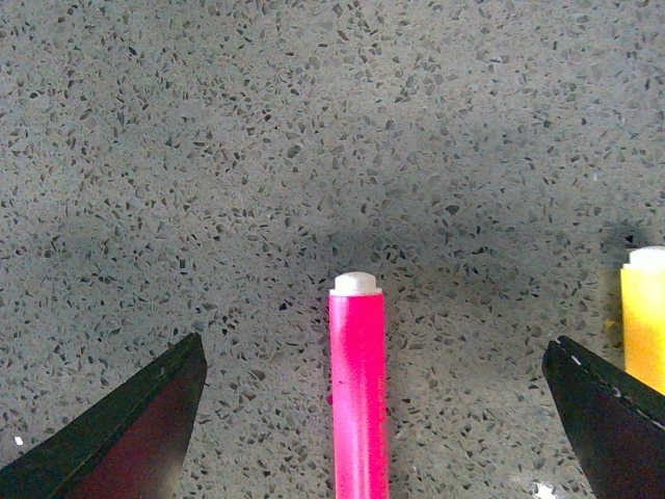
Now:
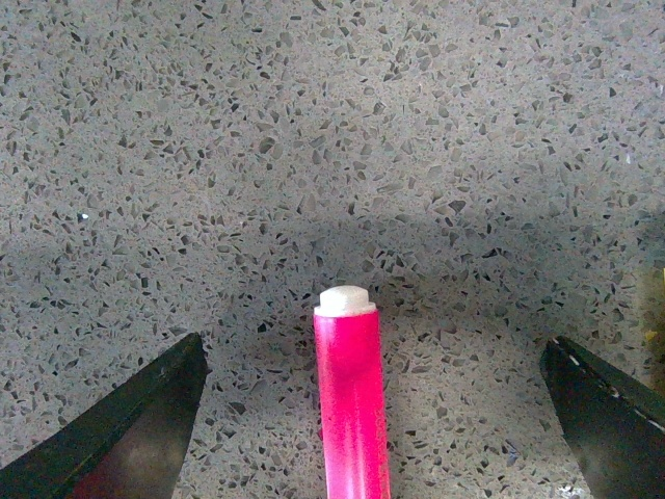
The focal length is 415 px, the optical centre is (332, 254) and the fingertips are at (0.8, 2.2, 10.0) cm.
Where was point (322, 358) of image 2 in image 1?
[335, 331]
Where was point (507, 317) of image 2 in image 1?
[491, 305]
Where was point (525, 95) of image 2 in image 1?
[512, 120]
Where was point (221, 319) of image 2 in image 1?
[248, 298]
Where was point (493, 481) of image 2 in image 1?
[474, 444]
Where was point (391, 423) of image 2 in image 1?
[390, 392]
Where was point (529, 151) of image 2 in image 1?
[514, 166]
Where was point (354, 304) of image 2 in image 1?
[364, 287]
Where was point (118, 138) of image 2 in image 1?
[166, 139]
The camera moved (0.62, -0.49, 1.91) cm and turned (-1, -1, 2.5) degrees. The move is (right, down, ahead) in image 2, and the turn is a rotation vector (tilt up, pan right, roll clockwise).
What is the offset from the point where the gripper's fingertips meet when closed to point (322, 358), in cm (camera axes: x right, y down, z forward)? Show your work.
In image 1: (335, 331)
Lens distortion: small
Without the rotation = (335, 331) rotated by (1, 1, -2.5) degrees = (345, 323)
Shift in y = 323 - 358 = -35 px
Pixels from centre = 323 - 254 = 69 px
Depth = (focal length * move down - pixels from centre * move ahead) / shift = (415 * (-0.49) - 69 * 1.91) / (-35) = (-203.35 - 131.79) / (-35) = -335.14 / (-35) = 9.6 cm
Right of the camera = (x - centre x) * depth / focal length = (322 - 332) * 9.6 / 415 = -0.2 cm
Down from the camera = (y - centre y) * depth / focal length = (358 - 254) * 9.6 / 415 = 2.4 cm
From the fingertips = (right, down, depth) - fingertips = (-0.2, 2.4, 9.6) - (0.8, 2.2, 10.0) = (-1.0, 0.2, -0.4) cm
Would the fingertips close on that exact spot? yes
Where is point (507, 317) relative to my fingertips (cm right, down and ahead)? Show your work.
In image 1: (491, 305)
Lens distortion: small
Without the rotation = (491, 305) rotated by (1, 1, -2.5) degrees = (501, 291)
Shift in y = 291 - 317 = -26 px
Pixels from centre = 291 - 254 = 37 px
Depth = (focal length * move down - pixels from centre * move ahead) / shift = (415 * (-0.49) - 37 * 1.91) / (-26) = (-203.35 - 70.67) / (-26) = -274.02 / (-26) = 10.5 cm
Right of the camera = (x - centre x) * depth / focal length = (507 - 332) * 10.5 / 415 = 4.4 cm
Down from the camera = (y - centre y) * depth / focal length = (317 - 254) * 10.5 / 415 = 1.6 cm
From the fingertips = (right, down, depth) - fingertips = (4.4, 1.6, 10.5) - (0.8, 2.2, 10.0) = (3.6, -0.6, 0.5) cm
Would the fingertips close on that exact spot? maybe
